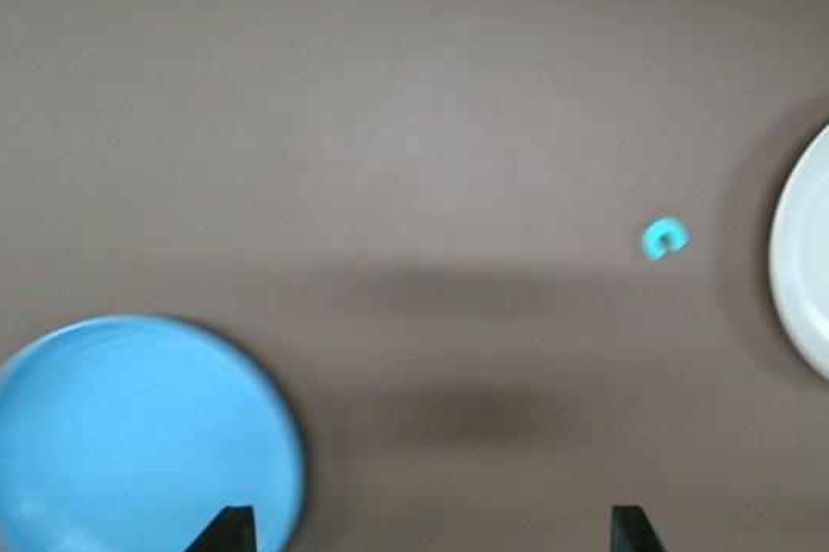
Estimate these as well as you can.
> How far forward until the jaws are level with the blue plate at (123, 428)?
approximately 8.7 in
> Lateral offset, tool tip to the blue plate?
left 8.5 in
